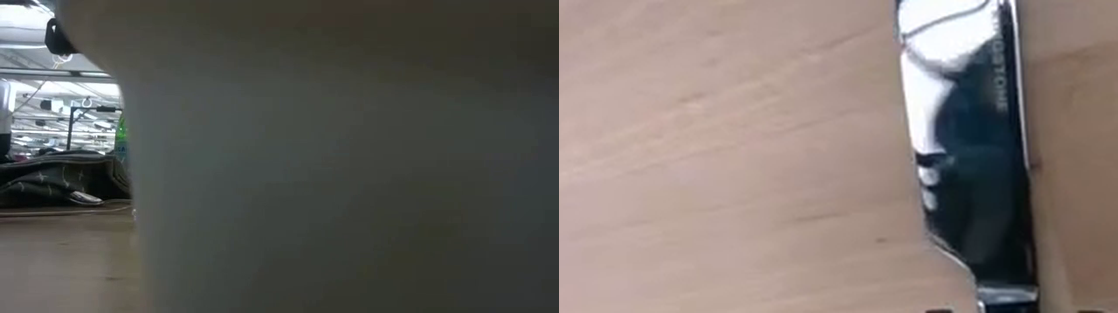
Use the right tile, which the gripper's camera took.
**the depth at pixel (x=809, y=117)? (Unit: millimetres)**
I'd say 137 millimetres.

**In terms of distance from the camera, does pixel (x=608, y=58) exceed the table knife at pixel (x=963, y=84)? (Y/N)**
Y

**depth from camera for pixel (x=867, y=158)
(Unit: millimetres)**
134 millimetres, roughly.

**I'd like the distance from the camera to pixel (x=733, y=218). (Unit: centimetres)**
14.4 centimetres, roughly.

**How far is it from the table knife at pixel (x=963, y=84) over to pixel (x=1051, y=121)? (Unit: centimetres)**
That's roughly 1.8 centimetres.

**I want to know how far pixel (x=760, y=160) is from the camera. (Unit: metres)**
Depth: 0.141 metres.

